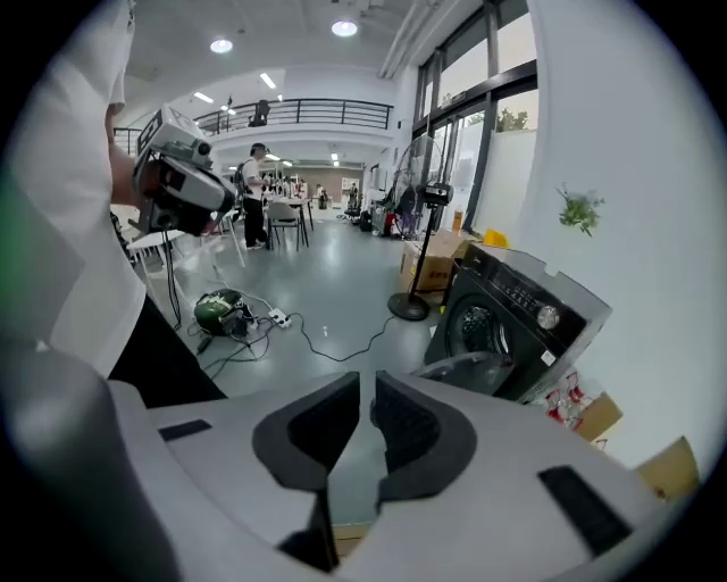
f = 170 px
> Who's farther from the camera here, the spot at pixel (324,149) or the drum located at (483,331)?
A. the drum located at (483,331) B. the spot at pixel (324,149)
B.
